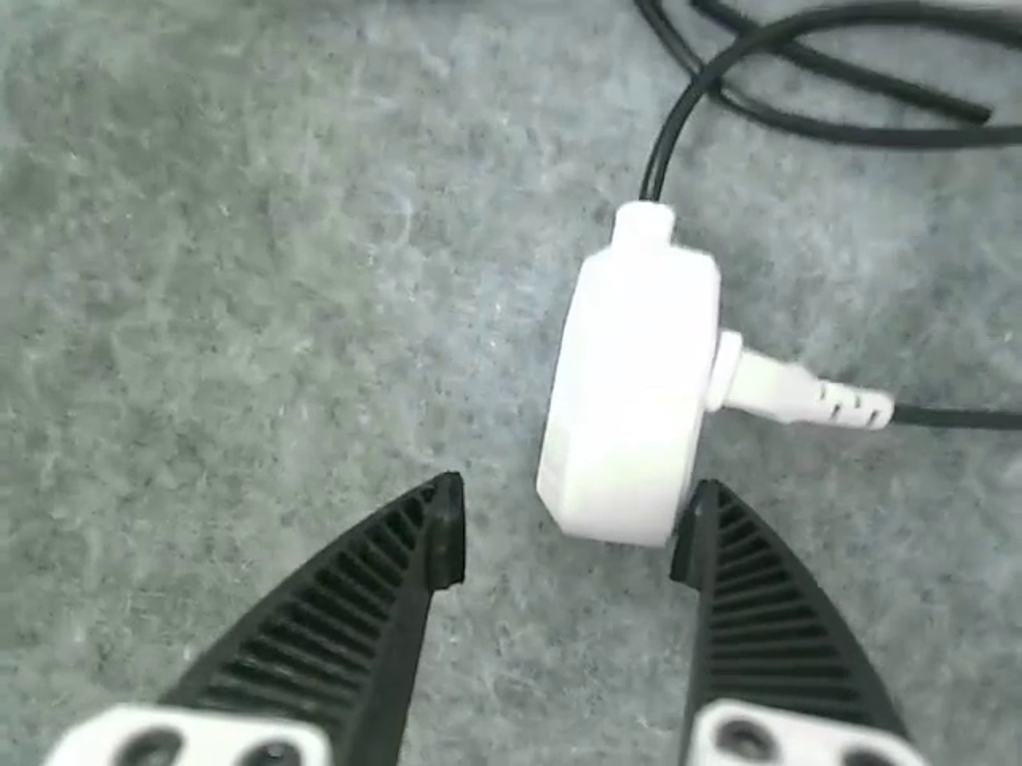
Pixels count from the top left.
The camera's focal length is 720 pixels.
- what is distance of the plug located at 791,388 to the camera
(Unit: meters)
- 0.128 meters, roughly.
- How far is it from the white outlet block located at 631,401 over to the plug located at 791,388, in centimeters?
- About 3.1 centimeters apart.
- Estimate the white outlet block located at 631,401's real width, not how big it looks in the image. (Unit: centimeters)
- roughly 2.6 centimeters
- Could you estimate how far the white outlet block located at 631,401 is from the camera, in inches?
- 4.7 inches from the camera.
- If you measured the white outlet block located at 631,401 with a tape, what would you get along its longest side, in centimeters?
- Roughly 6.0 centimeters at its longest.
